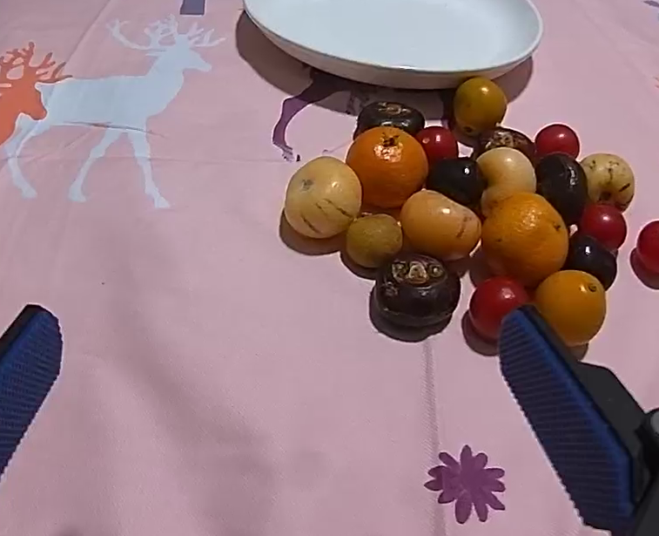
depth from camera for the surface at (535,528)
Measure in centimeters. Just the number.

19.2

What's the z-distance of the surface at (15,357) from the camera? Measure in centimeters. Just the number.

8.6

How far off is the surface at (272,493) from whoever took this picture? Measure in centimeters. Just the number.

19.9

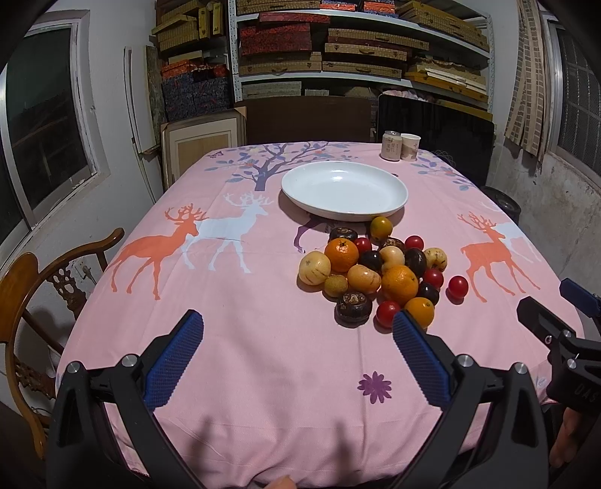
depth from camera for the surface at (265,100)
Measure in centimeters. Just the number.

128.3

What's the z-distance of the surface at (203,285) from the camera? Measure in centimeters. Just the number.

28.8

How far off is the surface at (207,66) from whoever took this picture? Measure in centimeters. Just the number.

137.5

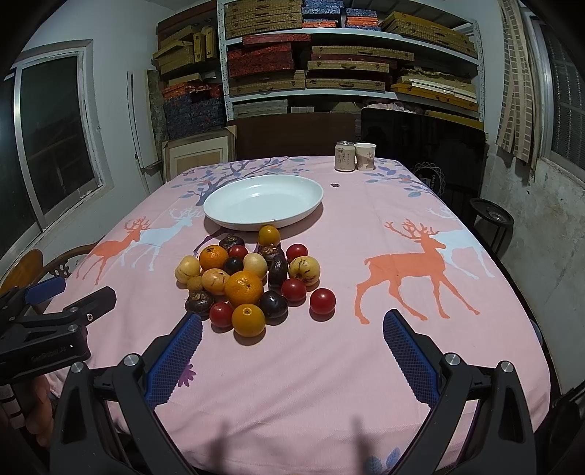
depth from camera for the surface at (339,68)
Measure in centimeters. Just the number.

107.9

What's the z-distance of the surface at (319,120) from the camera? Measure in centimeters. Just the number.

132.3

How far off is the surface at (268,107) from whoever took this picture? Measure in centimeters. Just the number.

135.1

